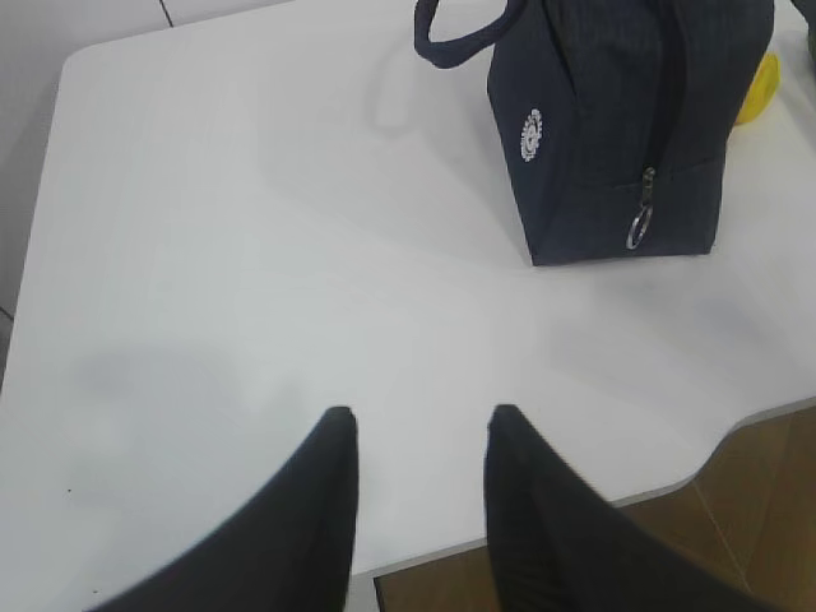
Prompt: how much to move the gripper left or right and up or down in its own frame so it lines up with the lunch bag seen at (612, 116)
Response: right: 11.1 centimetres and up: 3.7 centimetres

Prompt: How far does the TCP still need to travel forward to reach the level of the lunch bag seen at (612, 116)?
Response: around 26.8 centimetres

